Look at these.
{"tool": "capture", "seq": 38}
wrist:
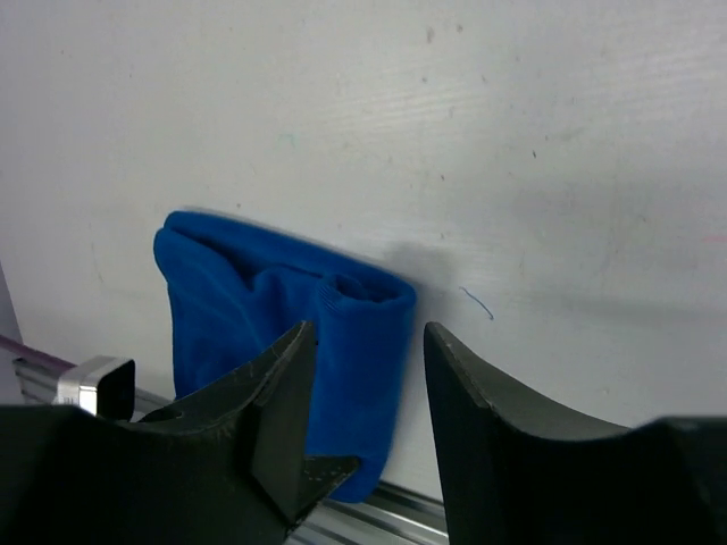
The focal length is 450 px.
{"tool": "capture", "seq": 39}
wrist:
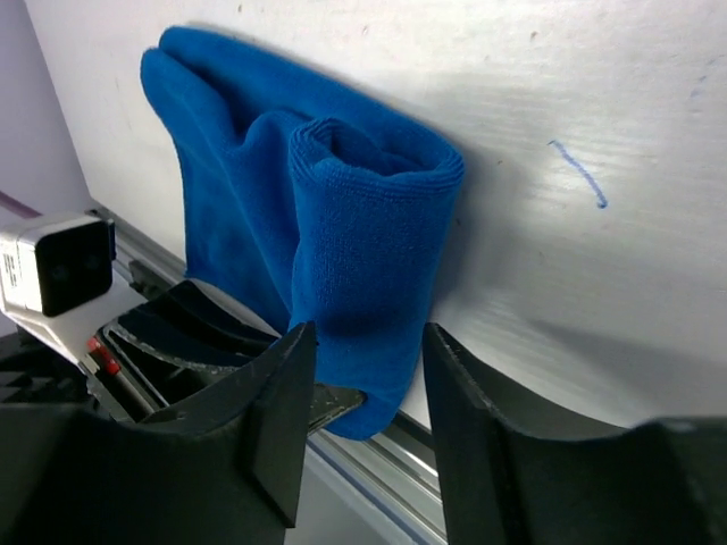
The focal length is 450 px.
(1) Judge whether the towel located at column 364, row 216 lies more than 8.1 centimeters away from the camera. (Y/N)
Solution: Y
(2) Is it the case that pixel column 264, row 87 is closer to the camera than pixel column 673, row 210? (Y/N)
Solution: N
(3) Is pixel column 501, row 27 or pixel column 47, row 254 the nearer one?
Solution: Pixel column 501, row 27 is closer to the camera.
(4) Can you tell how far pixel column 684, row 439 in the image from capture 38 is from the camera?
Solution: Around 3.2 centimeters.
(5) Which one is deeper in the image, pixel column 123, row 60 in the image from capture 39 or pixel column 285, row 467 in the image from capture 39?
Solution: Pixel column 123, row 60 in the image from capture 39 lies farther out.
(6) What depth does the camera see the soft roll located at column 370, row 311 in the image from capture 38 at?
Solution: The depth is 21.8 centimeters.
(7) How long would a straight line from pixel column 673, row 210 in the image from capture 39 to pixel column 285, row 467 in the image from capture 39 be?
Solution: 11.2 centimeters
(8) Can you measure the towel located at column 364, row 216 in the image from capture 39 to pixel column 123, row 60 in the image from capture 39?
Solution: Looks like 32.8 centimeters.
